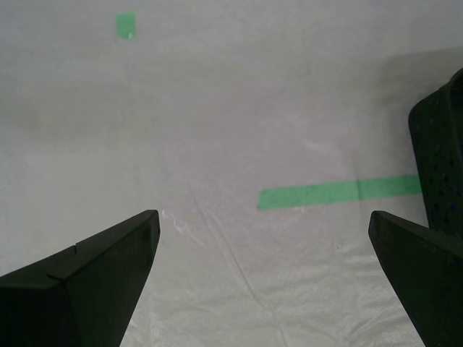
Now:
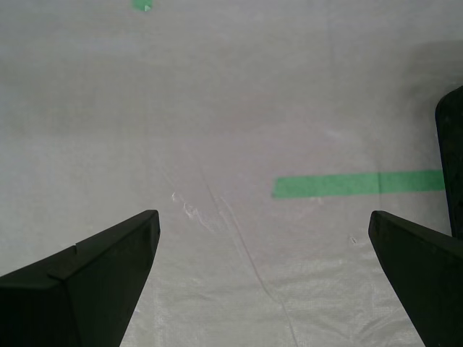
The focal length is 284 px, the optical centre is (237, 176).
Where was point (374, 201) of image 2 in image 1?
[355, 207]
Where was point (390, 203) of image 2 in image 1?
[370, 209]
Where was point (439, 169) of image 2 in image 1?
[415, 174]
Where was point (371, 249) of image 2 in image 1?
[356, 254]
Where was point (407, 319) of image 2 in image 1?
[393, 319]
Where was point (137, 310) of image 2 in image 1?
[134, 323]
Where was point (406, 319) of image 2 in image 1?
[391, 319]
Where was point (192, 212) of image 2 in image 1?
[182, 227]
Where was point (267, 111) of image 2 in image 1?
[249, 127]
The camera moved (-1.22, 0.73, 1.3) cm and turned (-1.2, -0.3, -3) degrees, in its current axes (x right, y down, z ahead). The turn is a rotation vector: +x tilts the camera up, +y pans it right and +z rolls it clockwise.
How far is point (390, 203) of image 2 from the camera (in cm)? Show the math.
Match in image 1: (370, 209)
Lens distortion: small
With the camera's turn undone = (370, 209) rotated by (1.2, 0.3, 3) degrees = (370, 210)
Parallax in x = 370 - 390 = -20 px
Pixels from centre = 370 - 237 = 133 px
Depth = (focal length × move right - pixels from centre × move ahead) / parallax = (284 × (-1.22) - 133 × 1.3) / (-20) = (-346.48 - 172.9) / (-20) = -519.38 / (-20) = 26.0 cm
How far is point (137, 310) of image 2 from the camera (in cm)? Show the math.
Match in image 1: (134, 323)
Lens distortion: small
With the camera's turn undone = (134, 323) rotated by (1.2, 0.3, 3) degrees = (129, 310)
Parallax in x = 129 - 137 = -8 px, too small to triangulate
Depth ≈ 24.5 cm
